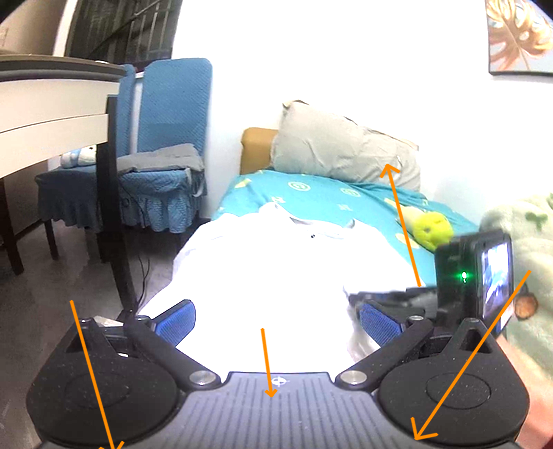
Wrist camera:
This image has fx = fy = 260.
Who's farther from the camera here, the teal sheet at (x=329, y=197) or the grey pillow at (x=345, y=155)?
the grey pillow
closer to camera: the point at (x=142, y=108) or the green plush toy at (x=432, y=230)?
the green plush toy at (x=432, y=230)
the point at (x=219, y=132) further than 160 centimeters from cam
no
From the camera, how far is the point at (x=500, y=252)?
12.9 centimeters
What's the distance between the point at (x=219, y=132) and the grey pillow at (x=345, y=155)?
63.2 centimeters
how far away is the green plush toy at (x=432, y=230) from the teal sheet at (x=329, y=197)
36.4 centimeters
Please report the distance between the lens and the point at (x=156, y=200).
87.4 centimeters
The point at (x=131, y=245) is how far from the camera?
107.8 centimeters
